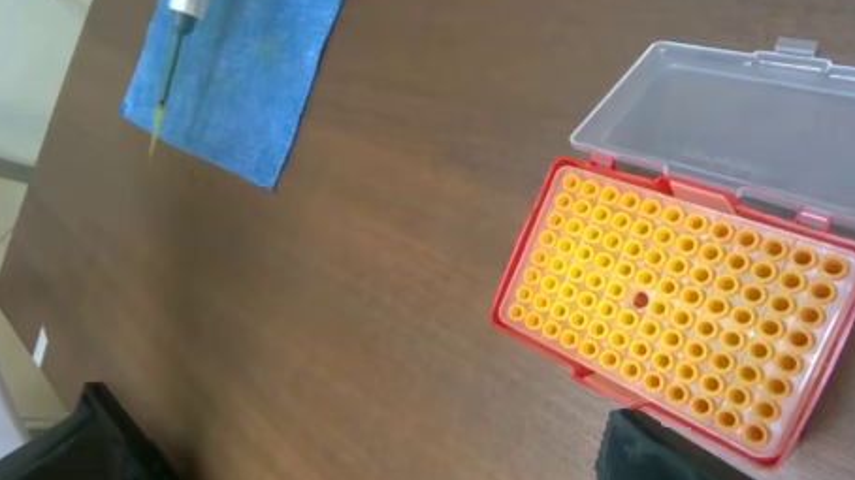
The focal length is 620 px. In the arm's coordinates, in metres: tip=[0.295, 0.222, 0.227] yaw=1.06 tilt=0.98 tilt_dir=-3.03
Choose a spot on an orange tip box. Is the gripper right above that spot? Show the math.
Orange tip box: at (684, 290)
Where the gripper would land: (678, 405)
Gap right in the picture: about 0.006 m
Gap up in the picture: about 0.044 m
Picture right, in the arm's axes = (cos(yaw), sin(yaw)) = (cos(1.06), sin(1.06)) = (0.489, 0.872)
Picture up, in the arm's axes = (-sin(yaw), cos(yaw)) = (-0.872, 0.489)
Move = gap right * picture right + gap up * picture up = 0.006 * (0.489, 0.872) + 0.044 * (-0.872, 0.489) = (-0.035, 0.027) m
Target = tip + move = (0.295, 0.222) + (-0.035, 0.027) = (0.260, 0.249) m
Length of the move = sqrt((-0.035)^2 + 0.027^2) = 0.044 m
Lined up (within 0.02 m)? 0.044 >= 0.02, so no
